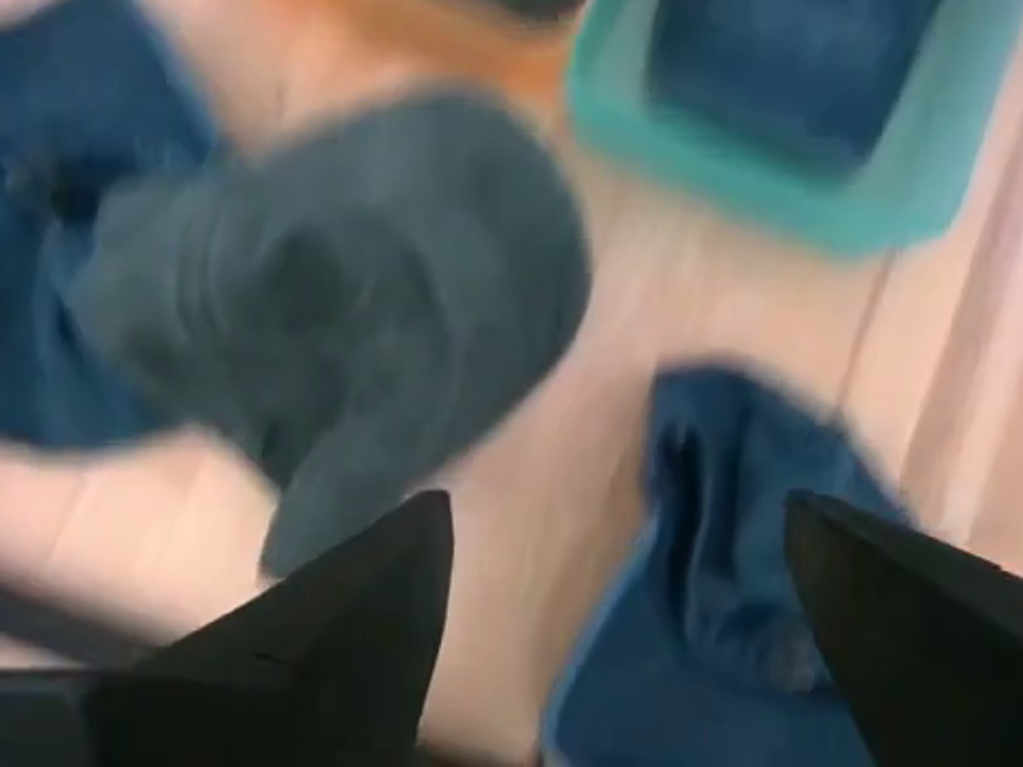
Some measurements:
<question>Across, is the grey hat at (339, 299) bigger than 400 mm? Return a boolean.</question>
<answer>false</answer>
